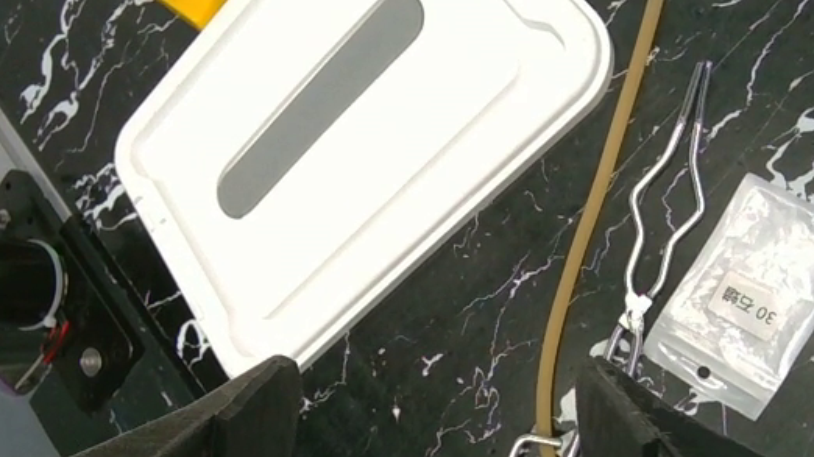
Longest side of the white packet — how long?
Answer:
It's about 0.095 m long.
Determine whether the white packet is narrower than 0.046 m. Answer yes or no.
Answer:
no
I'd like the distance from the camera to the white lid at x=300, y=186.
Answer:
Approximately 0.391 m.
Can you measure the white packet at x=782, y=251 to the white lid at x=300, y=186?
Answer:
Estimated: 0.257 m.
